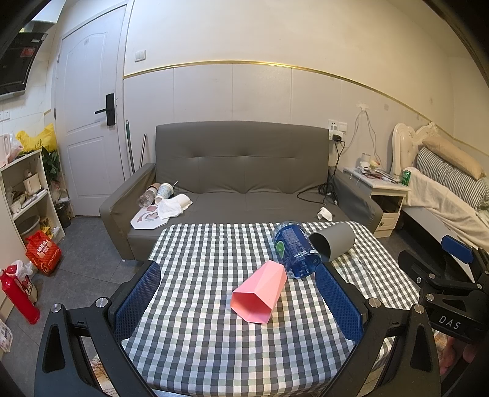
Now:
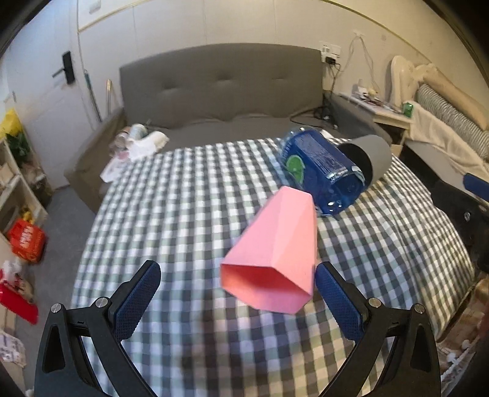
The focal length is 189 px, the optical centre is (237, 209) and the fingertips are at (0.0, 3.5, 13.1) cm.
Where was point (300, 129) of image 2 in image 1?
[290, 221]
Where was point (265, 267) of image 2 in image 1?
[252, 294]
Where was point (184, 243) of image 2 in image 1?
[210, 285]
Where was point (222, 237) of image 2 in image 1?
[232, 284]
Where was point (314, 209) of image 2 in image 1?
[285, 273]
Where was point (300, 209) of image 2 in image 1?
[274, 272]
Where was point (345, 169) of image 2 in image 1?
[305, 252]
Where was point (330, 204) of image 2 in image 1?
[300, 271]
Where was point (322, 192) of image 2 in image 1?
[292, 264]
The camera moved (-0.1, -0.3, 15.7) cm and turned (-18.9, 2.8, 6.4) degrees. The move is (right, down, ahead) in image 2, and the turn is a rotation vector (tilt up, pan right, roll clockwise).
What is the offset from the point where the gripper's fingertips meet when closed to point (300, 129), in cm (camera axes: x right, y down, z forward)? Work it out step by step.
Match in image 1: (290, 221)
Lens distortion: too large to triangulate
Depth ≈ 21.6 cm
Right of the camera ≈ 8.1 cm
Down from the camera ≈ -10.3 cm
From the fingertips = (right, down, depth) - fingertips = (8.1, -10.3, 21.6) - (0.0, 3.5, 13.1) = (8.1, -13.8, 8.5) cm
If I closed now, would that point be between the fingertips? no
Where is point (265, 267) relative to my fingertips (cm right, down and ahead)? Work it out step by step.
Match in image 1: (252, 294)
Lens distortion: too large to triangulate
Depth ≈ 9.9 cm
Right of the camera = (x - centre x) · depth / focal length = (265 - 237) · 9.9 / 189 = 1.5 cm
Down from the camera = (y - centre y) · depth / focal length = (267 - 209) · 9.9 / 189 = 3.0 cm
From the fingertips = (right, down, depth) - fingertips = (1.5, 3.0, 9.9) - (0.0, 3.5, 13.1) = (1.5, -0.5, -3.2) cm
If I closed now, would that point be between the fingertips? maybe
